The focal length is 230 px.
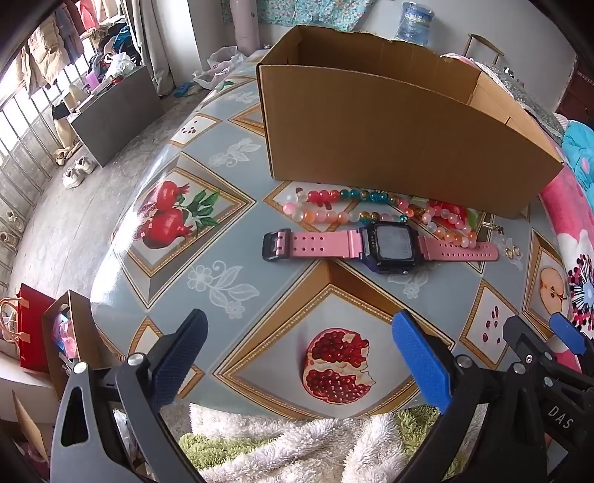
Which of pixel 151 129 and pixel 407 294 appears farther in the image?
pixel 151 129

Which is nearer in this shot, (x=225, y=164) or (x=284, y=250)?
(x=284, y=250)

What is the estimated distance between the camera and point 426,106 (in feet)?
0.376

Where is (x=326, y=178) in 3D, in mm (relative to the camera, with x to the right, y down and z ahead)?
(26, -66, 200)

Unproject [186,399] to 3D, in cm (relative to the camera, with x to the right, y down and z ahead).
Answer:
(-8.5, 11.5, 13.3)

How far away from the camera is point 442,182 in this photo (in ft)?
0.578

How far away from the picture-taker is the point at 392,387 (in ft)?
0.435

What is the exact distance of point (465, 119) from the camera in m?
0.113

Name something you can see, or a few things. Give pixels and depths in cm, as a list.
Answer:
- table (230,238): 18.4 cm
- cardboard box (390,141): 15.2 cm

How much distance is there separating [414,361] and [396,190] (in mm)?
165

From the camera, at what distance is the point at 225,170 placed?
0.218 meters

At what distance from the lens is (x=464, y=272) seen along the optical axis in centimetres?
16.6

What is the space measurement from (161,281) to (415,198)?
0.811 ft

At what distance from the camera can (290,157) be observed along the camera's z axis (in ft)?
0.603

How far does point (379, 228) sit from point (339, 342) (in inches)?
3.61

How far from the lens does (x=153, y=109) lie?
103.4cm

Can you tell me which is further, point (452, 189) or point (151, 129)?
point (151, 129)

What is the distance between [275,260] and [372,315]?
0.083 m
